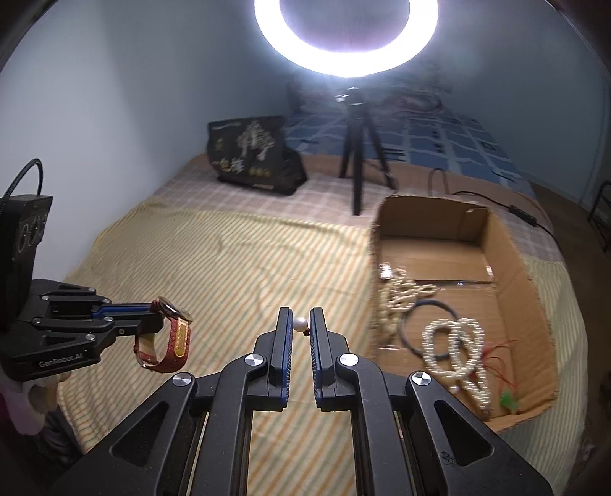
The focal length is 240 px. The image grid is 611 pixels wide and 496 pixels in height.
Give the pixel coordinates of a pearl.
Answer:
[300, 324]

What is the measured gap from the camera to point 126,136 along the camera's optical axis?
426 millimetres

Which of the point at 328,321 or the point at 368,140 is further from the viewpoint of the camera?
the point at 368,140

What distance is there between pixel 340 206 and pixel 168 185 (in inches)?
19.37

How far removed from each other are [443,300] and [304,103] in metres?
1.11

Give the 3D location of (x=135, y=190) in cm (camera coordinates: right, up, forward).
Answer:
(-44.4, 17.0, 50.1)

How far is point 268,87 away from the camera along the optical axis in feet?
2.81

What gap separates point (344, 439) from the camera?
149 millimetres

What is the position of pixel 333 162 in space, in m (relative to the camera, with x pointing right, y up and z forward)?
(0.076, 0.209, 0.508)

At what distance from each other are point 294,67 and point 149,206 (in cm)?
91.3

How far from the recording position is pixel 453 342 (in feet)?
0.58

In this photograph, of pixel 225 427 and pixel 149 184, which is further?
pixel 149 184

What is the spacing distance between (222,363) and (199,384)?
17.6cm

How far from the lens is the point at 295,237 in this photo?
13.13 inches

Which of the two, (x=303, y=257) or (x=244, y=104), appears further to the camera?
(x=244, y=104)

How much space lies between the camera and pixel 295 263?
30.1 cm

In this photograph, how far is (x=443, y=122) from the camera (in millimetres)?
824

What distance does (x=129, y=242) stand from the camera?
39.9 cm
